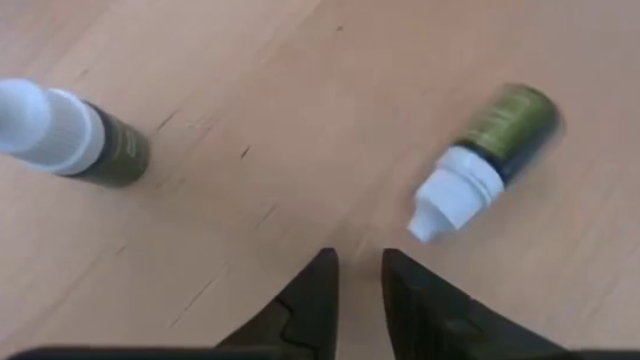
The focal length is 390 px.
Q1. The white cap @ [462, 188] vs the bottle @ [41, 126], closer to tool tip?
A1. white cap

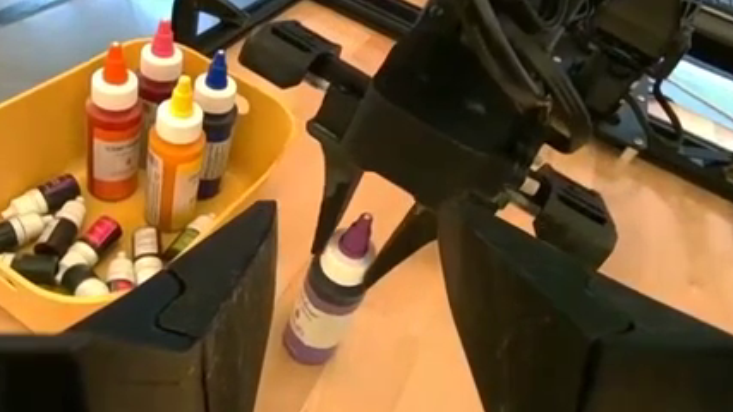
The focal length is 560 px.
Q2. The purple-capped bottle @ [333, 292] vs the yellow bin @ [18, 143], closer to tool tip?
A2. purple-capped bottle

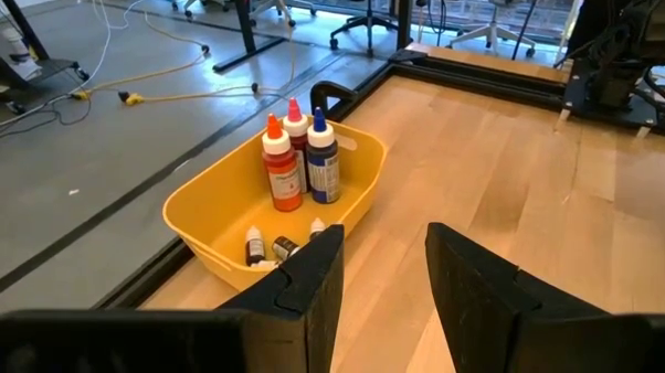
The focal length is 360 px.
Q3. The yellow plastic bin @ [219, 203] vs the small vial @ [281, 246], closer to tool tip?
A3. small vial

